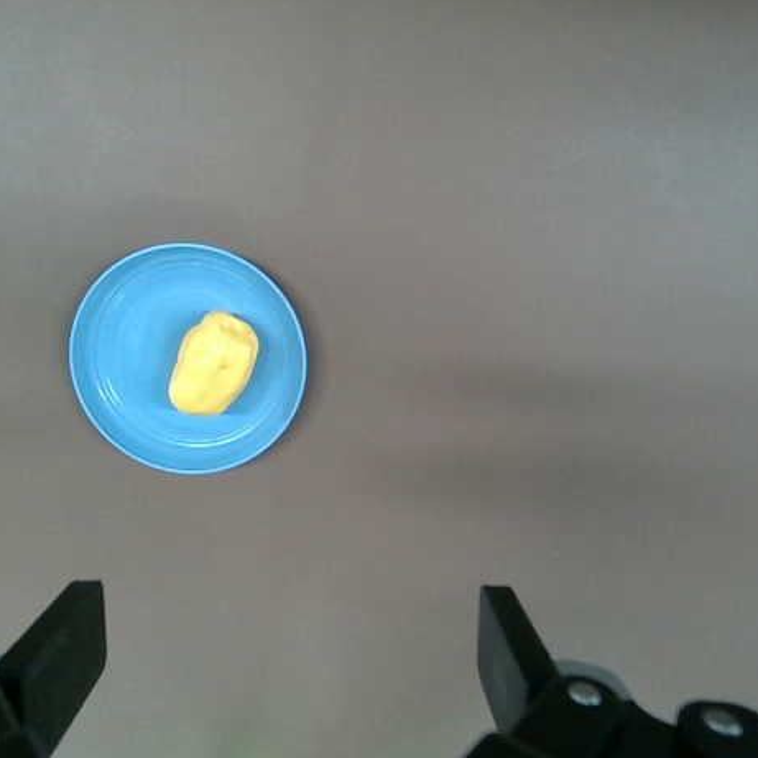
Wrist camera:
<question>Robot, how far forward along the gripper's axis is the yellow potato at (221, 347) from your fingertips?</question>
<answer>34 cm</answer>
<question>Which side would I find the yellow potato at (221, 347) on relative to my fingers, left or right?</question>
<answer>left</answer>
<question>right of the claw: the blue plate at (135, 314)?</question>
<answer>no</answer>
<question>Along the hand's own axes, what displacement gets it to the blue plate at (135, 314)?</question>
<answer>left by 16 cm, up by 6 cm, forward by 39 cm</answer>
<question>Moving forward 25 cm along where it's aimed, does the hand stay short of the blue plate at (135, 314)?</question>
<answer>yes</answer>
